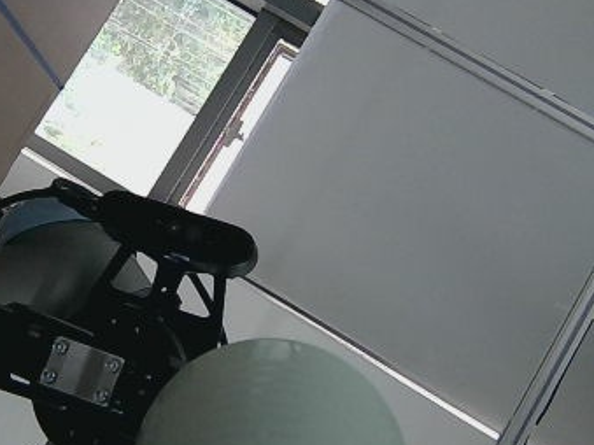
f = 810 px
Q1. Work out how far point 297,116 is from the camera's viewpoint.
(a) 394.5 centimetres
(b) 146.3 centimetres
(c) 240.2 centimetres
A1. (c)

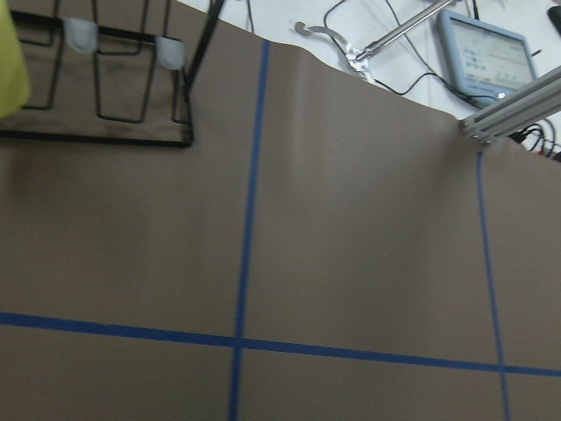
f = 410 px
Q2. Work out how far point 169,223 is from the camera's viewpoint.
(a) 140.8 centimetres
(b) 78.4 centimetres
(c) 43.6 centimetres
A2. (c)

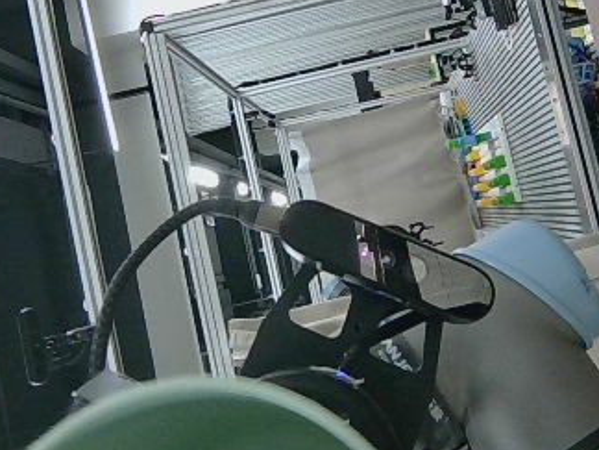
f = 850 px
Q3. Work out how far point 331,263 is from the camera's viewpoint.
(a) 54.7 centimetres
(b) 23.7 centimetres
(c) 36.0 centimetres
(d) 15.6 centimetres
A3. (c)

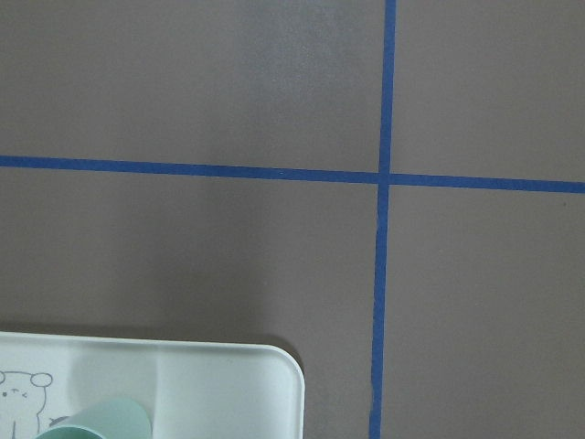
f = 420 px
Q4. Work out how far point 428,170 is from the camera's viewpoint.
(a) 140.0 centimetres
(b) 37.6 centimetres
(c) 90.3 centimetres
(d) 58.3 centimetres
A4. (b)

